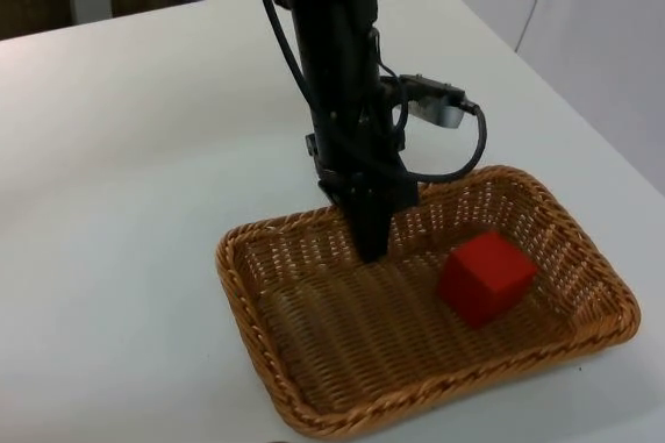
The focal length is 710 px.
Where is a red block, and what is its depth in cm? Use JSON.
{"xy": [487, 273], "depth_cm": 55.0}
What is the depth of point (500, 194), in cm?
63.0
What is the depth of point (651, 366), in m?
0.601
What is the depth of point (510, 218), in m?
0.636
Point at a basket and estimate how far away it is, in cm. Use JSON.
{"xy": [356, 348], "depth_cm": 56.5}
